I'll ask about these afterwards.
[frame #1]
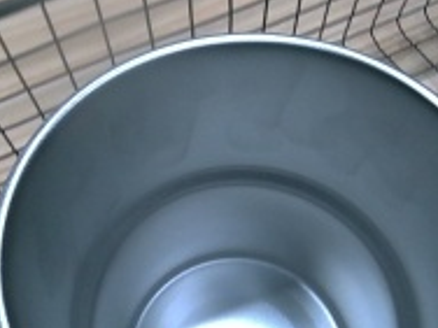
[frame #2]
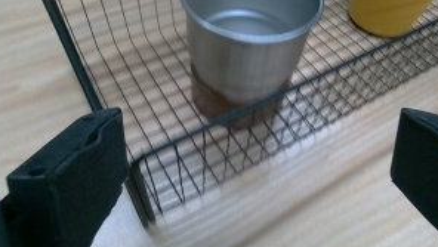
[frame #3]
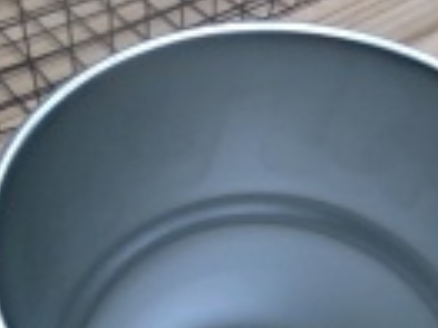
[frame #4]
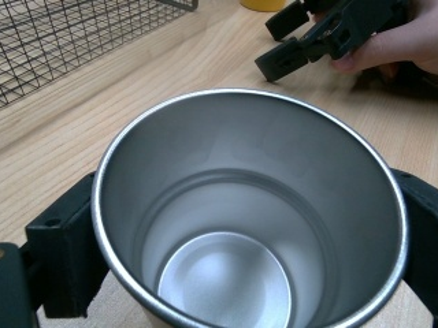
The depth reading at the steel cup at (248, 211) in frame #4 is five inches.
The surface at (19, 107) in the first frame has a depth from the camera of eight inches.
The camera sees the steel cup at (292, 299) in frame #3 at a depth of six inches.
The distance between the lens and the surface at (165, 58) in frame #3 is five inches.
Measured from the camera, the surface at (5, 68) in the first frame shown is eight inches away.
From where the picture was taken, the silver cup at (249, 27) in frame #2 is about nine inches away.
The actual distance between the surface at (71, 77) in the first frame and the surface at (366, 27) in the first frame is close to five inches.
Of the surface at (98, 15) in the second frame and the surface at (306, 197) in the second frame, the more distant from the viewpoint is the surface at (98, 15) in the second frame.
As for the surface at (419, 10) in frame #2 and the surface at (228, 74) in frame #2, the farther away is the surface at (419, 10) in frame #2.
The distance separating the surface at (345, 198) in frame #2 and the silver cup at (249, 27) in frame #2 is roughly five inches.
